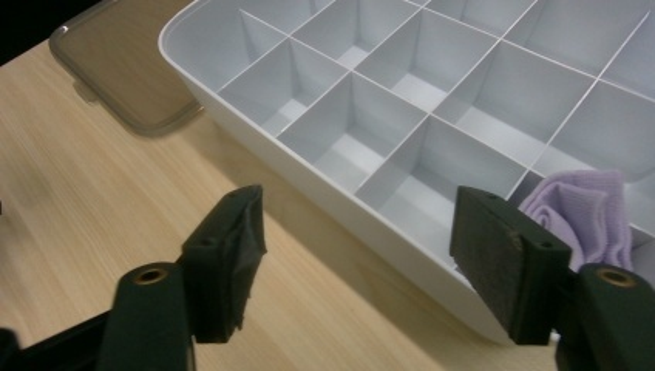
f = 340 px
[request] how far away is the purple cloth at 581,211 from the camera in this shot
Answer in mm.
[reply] 154mm
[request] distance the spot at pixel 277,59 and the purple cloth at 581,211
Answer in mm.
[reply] 213mm
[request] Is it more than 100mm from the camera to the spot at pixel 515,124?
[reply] yes
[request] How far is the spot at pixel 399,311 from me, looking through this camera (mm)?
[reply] 201mm
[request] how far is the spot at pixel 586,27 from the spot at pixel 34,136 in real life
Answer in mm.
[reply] 472mm
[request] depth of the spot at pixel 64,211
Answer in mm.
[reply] 265mm
